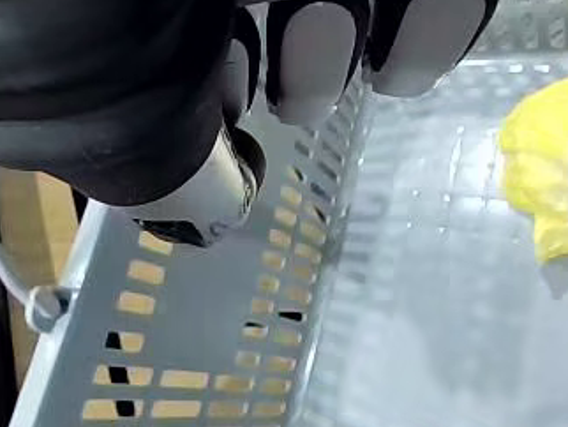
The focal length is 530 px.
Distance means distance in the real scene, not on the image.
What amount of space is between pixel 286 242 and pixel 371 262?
5.6 cm

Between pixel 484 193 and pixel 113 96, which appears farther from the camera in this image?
pixel 484 193

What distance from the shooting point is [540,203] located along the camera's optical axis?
27.2 centimetres

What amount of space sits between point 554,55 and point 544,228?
0.102 m

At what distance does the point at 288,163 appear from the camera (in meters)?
0.298

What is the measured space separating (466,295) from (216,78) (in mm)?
272

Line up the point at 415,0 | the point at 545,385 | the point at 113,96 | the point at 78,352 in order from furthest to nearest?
the point at 545,385
the point at 78,352
the point at 415,0
the point at 113,96

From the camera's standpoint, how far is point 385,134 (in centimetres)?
34.9

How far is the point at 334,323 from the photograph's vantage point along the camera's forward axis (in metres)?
0.331

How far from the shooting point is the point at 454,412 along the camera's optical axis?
0.302 meters

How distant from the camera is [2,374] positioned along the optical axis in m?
0.367

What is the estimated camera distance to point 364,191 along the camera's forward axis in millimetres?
346

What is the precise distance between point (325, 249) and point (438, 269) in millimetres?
66

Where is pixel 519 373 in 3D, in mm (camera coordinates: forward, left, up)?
(301, -119, -81)

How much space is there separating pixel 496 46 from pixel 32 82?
32.2 centimetres

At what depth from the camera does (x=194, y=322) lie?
268 mm

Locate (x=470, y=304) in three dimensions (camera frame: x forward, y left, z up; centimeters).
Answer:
(31.1, -9.9, -4.8)

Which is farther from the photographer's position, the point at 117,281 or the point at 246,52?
the point at 117,281

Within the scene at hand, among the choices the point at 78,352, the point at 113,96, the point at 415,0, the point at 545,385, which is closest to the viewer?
the point at 113,96

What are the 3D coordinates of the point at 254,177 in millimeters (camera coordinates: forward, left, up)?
(120, 7, 8)

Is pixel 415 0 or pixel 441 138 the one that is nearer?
pixel 415 0

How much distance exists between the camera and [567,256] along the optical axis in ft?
0.985

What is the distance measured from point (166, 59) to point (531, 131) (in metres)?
0.245
